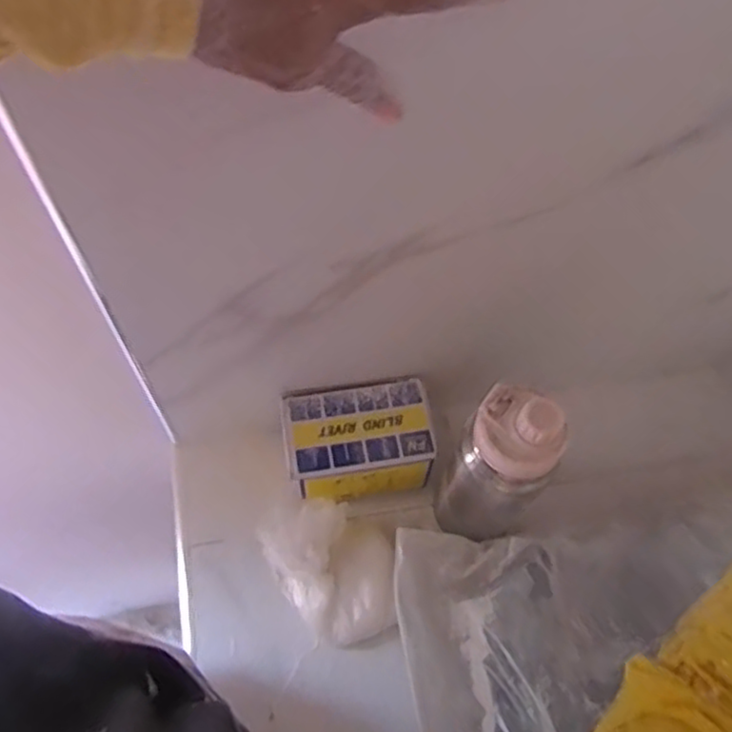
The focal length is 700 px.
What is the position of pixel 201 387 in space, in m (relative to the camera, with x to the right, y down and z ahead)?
(-0.149, 0.020, 0.640)

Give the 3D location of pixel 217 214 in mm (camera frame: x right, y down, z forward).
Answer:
(-98, -99, 465)

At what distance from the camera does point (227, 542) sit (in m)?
0.69

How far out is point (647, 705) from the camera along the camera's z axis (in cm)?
31.6

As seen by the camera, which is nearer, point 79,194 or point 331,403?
point 79,194

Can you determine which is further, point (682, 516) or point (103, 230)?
point (682, 516)

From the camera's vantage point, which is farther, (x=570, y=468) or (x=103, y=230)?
(x=570, y=468)

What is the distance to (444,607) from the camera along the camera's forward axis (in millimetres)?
608

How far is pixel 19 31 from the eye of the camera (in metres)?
0.23

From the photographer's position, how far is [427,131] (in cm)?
46.6

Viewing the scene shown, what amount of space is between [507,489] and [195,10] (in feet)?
1.35

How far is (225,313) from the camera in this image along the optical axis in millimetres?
539

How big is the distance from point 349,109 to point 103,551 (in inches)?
27.19

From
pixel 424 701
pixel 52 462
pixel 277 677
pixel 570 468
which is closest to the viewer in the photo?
pixel 424 701

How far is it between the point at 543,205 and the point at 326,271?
0.16m

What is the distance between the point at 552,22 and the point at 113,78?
26.0 centimetres

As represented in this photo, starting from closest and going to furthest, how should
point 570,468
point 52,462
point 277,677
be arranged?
1. point 277,677
2. point 570,468
3. point 52,462

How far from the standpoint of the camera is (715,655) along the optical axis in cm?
31.4

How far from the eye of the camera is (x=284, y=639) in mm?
652

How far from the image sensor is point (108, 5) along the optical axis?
0.24m

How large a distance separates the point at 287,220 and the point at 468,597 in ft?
1.20

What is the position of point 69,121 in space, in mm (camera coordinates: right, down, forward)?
(-159, -131, 382)

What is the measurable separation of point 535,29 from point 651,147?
107 mm
